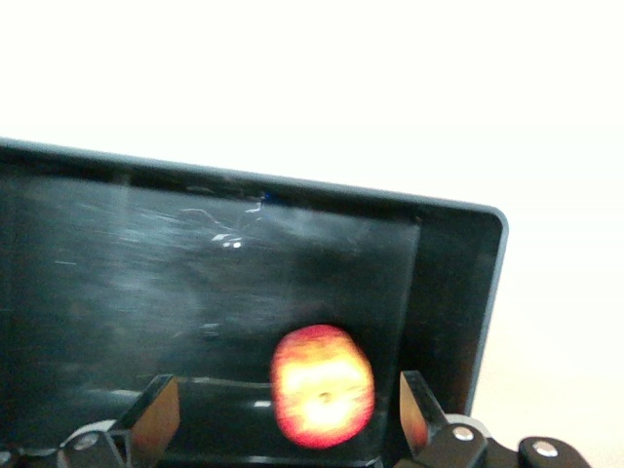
Would you be wrong to say the black box seen at 459,312 is in neither the centre nor the right of the picture?
(a) no (b) yes
Answer: b
Were the black box seen at 459,312 exchanged with an item placed at the very middle of the picture, in which direction, right or left, would the item be carried?
(a) left (b) right
Answer: b
